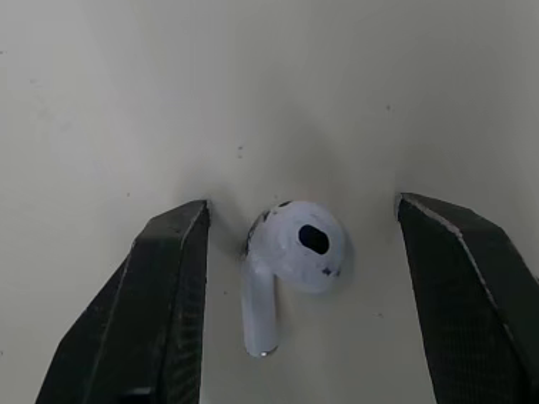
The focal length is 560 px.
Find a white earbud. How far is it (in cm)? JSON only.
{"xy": [287, 261], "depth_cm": 9.9}
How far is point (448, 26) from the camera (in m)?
0.10
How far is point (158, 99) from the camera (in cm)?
10.0
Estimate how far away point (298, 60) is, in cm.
9.8
